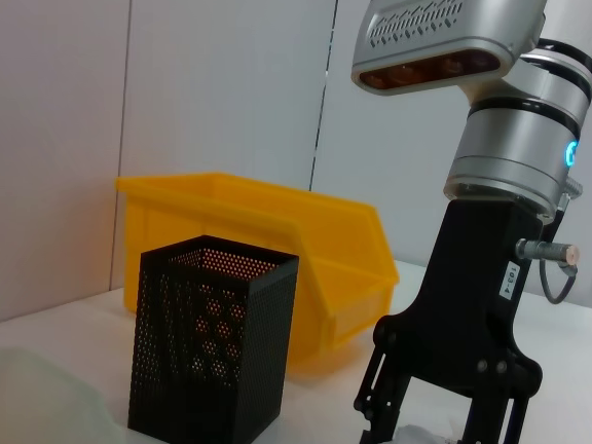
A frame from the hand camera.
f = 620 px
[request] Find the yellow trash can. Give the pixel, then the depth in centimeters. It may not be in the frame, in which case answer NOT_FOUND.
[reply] (270, 226), 45.7 centimetres
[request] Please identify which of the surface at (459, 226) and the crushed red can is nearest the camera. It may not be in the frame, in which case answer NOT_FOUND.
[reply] NOT_FOUND
